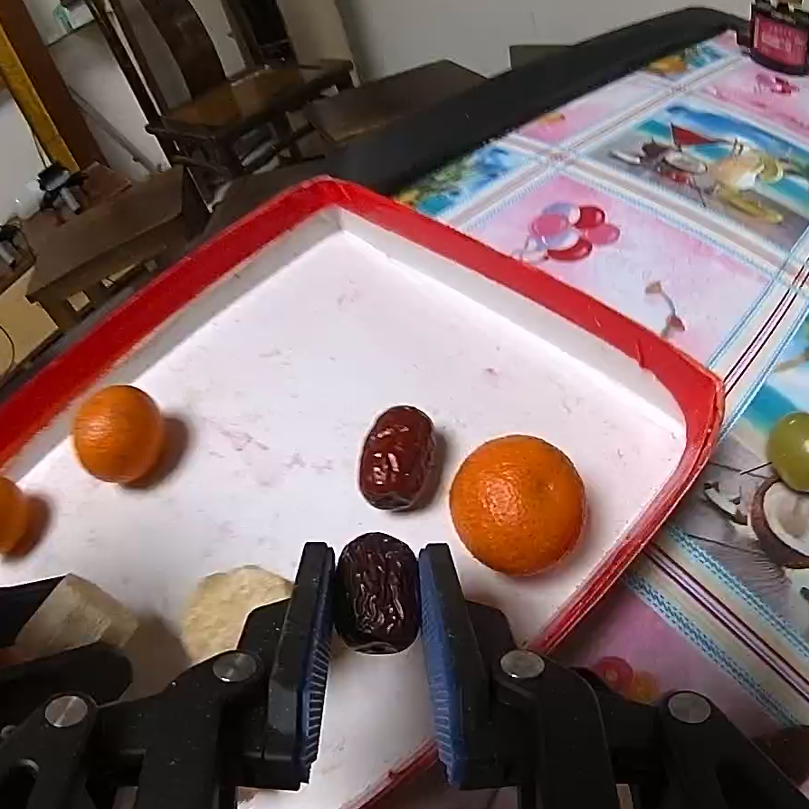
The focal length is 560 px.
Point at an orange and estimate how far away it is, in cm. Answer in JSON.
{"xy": [519, 507], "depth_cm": 13.0}
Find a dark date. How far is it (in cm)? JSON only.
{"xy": [374, 609], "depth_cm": 11.3}
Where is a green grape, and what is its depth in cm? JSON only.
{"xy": [801, 442], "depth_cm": 13.3}
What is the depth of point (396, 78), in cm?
107.4
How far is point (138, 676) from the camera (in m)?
0.153
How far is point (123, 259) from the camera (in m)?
0.964
